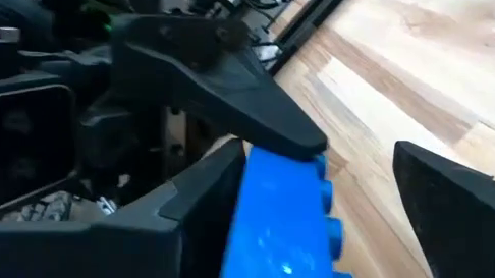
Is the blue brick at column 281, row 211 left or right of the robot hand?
left
